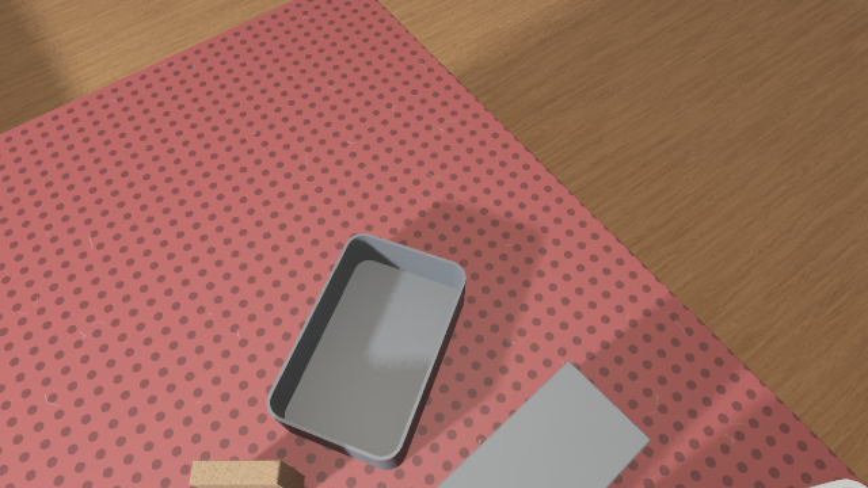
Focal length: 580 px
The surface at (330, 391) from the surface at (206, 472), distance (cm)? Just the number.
11.4

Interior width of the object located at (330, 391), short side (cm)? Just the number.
9.5

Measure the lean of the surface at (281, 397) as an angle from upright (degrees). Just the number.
0

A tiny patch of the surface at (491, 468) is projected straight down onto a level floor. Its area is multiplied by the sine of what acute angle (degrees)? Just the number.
90

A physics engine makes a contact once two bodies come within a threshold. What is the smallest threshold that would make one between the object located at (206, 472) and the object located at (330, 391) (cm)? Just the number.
2.3

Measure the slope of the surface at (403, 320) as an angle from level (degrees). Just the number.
0

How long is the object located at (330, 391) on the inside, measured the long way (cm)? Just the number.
15.1

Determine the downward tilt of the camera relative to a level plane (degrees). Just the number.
61

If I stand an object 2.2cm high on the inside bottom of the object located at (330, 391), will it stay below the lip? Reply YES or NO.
YES.

